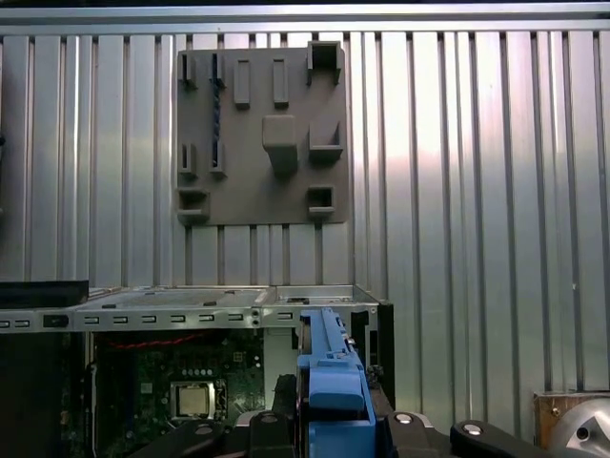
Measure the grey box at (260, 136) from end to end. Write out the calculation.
Physical size ≈ 21.2 cm
Edge pixels: (259, 50), (263, 223)
Size in pixels = sqrt((263 - 259)^2 + (223 - 50)^2) = 173 px
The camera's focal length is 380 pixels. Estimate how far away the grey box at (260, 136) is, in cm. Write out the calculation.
Depth = focal length * physical size / size in pixels = 380 * 21.2 / 173 = 46.6 cm
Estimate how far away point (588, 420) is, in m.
0.424
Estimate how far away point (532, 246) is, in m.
0.461
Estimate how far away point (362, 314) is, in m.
0.291
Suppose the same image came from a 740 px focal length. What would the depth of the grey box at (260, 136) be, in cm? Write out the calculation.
Depth = focal length * physical size / size in pixels = 740 * 21.2 / 173 = 90.7 cm
